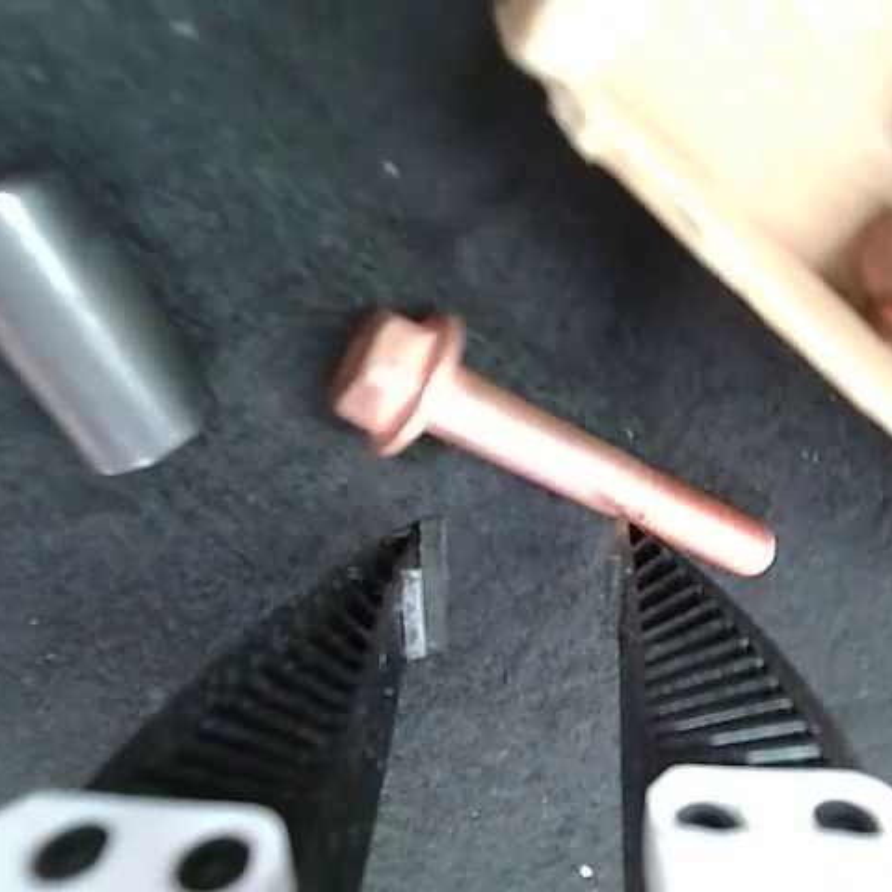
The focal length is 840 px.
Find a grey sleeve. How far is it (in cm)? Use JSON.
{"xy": [71, 316], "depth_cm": 10.2}
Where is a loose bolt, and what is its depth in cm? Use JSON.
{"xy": [545, 437], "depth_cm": 12.3}
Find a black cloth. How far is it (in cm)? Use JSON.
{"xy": [157, 616], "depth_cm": 13.9}
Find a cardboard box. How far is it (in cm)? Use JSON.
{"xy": [768, 207], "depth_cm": 11.7}
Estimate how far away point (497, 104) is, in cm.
10.5
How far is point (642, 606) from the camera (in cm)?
10.8
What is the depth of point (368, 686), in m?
0.10
